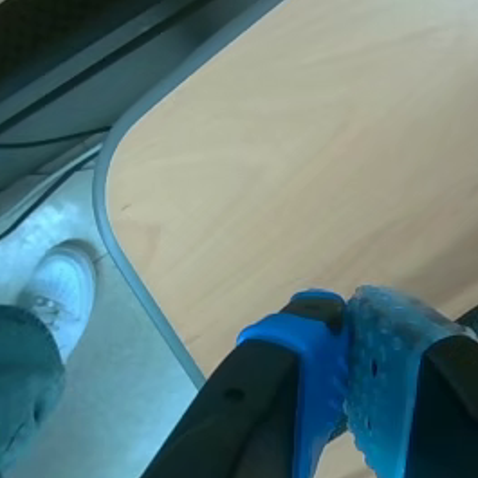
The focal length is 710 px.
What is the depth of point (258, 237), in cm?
35.6
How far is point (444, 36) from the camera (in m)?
0.332
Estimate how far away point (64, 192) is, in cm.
110.6
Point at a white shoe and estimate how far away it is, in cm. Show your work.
Pixel: (56, 294)
Endpoints: (31, 276), (90, 313)
Span in the image = sqrt((90 - 31)^2 + (313 - 276)^2) = 70 px
Physical span: about 10.7 cm
Depth = focal length * physical span / span in the image = 710 * 10.7 / 70 = 108.5 cm
